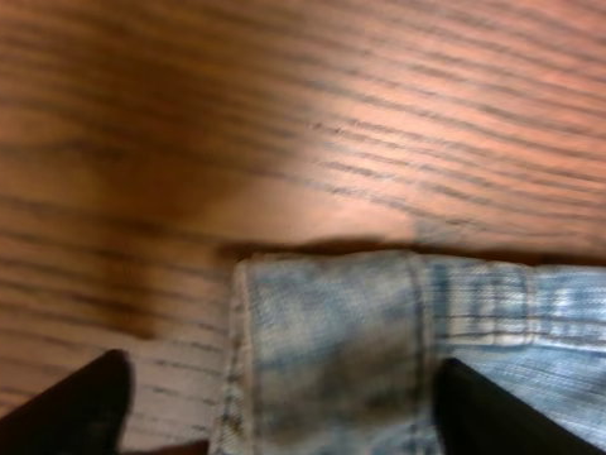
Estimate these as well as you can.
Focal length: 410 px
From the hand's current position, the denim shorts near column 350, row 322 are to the right.
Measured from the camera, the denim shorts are 9.7 centimeters away.
